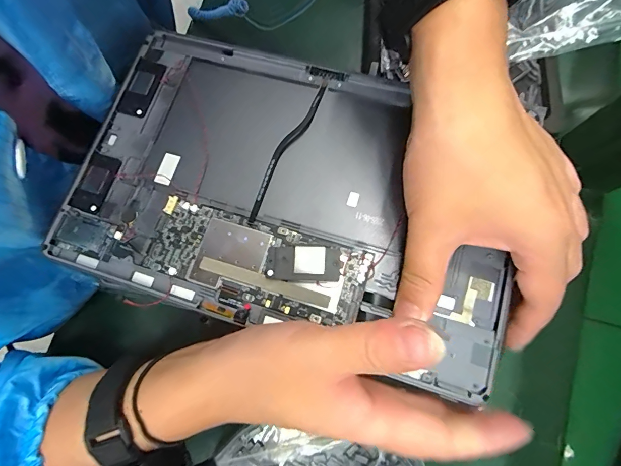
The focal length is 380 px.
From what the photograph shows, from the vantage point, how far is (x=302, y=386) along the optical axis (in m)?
0.157

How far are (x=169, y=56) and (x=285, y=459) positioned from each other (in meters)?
0.293

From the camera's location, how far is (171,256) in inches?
8.40

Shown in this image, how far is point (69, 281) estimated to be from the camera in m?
0.252

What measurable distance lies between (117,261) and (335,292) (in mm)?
126

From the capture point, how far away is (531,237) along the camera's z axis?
165 millimetres

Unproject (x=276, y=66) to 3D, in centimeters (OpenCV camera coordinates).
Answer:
(-2.2, -10.7, 24.3)

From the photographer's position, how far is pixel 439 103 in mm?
154

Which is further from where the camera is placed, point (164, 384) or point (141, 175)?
point (141, 175)

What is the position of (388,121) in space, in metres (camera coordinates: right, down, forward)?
(0.047, -0.068, 0.234)

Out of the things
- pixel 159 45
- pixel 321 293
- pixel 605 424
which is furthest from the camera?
pixel 605 424

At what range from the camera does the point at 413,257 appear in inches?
7.30

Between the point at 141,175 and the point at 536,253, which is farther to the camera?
the point at 141,175

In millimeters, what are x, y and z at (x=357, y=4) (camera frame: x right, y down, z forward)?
(44, -221, 369)

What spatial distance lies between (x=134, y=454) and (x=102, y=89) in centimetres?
20.2

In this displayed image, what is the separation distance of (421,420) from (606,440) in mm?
212

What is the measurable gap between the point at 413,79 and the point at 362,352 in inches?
4.55

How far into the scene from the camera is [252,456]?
271 millimetres

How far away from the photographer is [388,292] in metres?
0.203

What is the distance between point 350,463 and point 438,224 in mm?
198

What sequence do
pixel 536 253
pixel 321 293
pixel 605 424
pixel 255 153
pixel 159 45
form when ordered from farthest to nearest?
pixel 255 153, pixel 605 424, pixel 159 45, pixel 321 293, pixel 536 253

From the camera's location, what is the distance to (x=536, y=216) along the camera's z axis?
0.164 metres

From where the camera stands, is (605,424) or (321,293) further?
(605,424)
